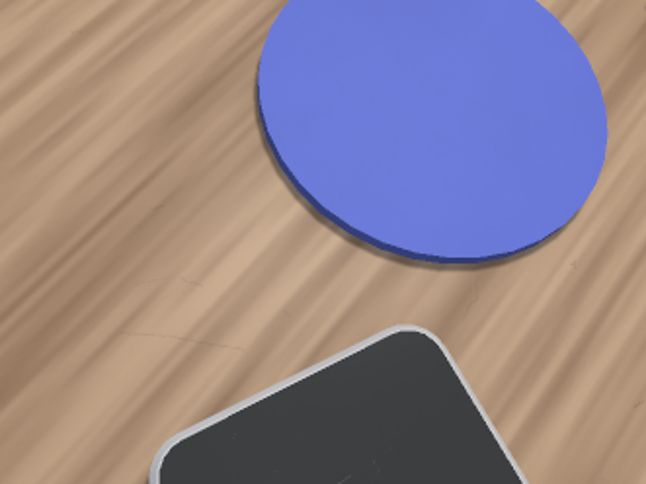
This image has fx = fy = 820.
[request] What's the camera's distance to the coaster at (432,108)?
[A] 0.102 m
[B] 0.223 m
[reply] B
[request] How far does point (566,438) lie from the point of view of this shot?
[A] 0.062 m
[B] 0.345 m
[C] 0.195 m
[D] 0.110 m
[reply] C
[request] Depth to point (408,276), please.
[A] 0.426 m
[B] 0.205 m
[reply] B
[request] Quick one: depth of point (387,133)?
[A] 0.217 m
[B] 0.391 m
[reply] A
